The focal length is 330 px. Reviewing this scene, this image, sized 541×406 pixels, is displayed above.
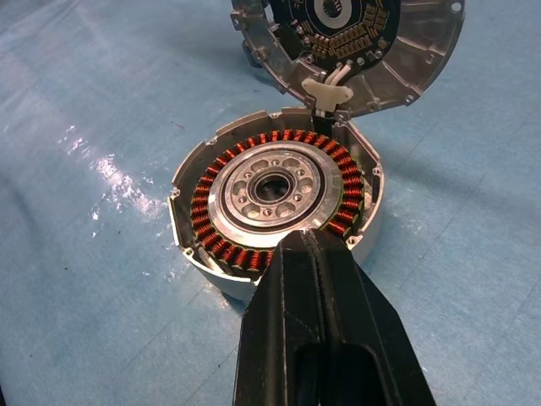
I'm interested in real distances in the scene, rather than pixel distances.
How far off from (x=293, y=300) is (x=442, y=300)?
98mm

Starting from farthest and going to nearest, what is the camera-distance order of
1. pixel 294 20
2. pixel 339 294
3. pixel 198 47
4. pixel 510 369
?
pixel 198 47
pixel 294 20
pixel 510 369
pixel 339 294

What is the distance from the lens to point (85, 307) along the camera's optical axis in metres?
0.177

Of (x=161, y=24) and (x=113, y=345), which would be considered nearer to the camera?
(x=113, y=345)

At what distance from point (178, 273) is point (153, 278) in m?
0.014

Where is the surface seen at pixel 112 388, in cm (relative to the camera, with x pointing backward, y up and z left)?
(-14.9, -8.4, 7.0)

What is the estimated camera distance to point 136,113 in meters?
0.270

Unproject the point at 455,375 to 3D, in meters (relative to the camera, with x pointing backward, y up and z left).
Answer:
(-0.120, -0.063, -0.069)

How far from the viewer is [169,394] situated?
5.56 inches

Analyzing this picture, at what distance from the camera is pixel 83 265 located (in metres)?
0.194

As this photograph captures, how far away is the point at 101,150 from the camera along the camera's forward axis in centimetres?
25.4

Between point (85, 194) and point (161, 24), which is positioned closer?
point (85, 194)

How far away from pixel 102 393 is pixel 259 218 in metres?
0.107

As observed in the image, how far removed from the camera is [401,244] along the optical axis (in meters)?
0.153

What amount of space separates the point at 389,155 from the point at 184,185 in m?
0.111

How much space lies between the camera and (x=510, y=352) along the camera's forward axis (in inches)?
4.71

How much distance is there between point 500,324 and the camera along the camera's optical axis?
4.92 inches

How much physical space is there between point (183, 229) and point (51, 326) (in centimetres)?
9.8

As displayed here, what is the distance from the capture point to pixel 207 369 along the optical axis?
0.143 m

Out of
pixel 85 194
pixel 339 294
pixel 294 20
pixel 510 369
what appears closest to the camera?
pixel 339 294

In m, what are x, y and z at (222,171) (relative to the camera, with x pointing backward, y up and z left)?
(-0.167, 0.016, 0.022)

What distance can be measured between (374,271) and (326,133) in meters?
0.072

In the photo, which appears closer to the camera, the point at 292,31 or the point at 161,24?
the point at 292,31
